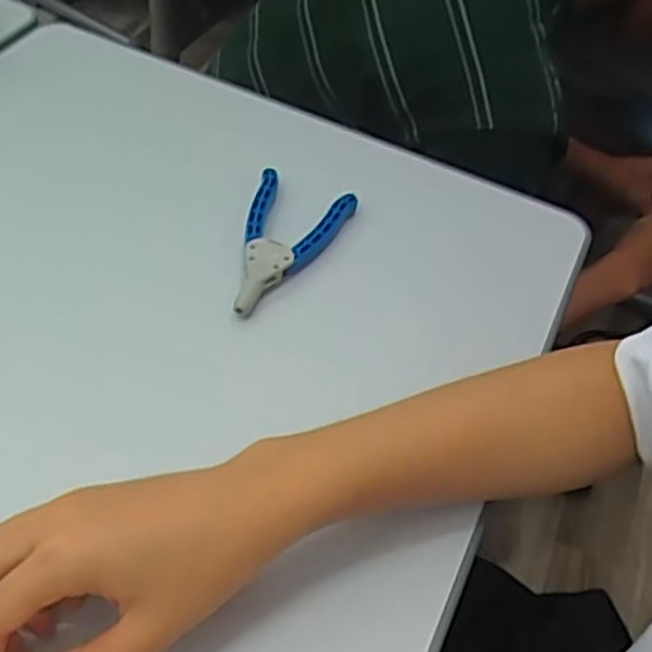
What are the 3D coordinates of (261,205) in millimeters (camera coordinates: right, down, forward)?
(-44, -82, 514)

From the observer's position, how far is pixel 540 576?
1.117m

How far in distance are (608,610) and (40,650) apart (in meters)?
0.423

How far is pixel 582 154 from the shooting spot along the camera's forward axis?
97.4cm

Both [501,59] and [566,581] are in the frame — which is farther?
[566,581]

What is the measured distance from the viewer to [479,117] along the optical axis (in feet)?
2.069

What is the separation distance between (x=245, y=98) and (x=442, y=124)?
170 mm

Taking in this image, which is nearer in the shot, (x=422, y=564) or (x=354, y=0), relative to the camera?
(x=422, y=564)

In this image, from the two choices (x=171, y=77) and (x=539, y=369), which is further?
(x=171, y=77)

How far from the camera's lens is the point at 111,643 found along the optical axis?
30.1cm

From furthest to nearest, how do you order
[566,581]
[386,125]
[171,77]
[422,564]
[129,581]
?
[566,581], [386,125], [171,77], [422,564], [129,581]

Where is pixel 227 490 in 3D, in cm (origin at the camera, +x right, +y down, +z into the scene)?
(-4.3, 7.2, 32.7)

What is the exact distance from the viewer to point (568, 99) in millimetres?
1139

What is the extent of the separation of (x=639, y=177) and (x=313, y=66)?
52.6cm

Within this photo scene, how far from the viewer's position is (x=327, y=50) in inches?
26.01

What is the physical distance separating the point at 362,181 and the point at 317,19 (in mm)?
186

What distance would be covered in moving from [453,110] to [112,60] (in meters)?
0.282

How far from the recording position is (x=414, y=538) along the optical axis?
391 millimetres

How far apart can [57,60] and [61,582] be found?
0.429 metres

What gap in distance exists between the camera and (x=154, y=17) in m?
1.305

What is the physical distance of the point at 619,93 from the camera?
116.4 cm

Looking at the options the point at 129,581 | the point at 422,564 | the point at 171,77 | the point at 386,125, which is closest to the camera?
the point at 129,581

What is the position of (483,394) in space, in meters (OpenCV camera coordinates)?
(0.081, 0.035, 0.397)
